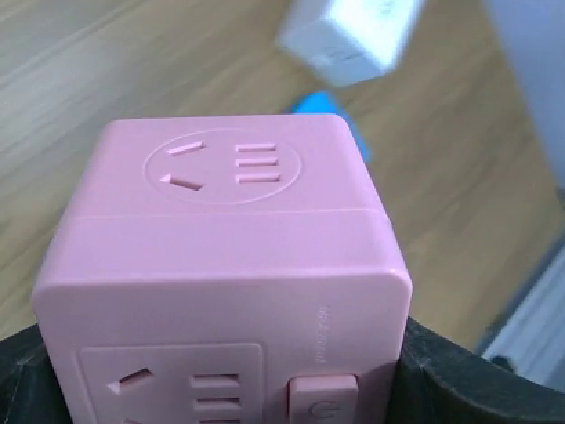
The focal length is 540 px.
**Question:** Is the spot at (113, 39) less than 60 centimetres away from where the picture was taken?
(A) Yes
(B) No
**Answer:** (A)

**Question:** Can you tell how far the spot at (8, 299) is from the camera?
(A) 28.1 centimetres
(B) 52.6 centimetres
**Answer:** (A)

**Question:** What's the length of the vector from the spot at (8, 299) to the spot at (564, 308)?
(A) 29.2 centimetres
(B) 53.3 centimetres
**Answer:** (B)

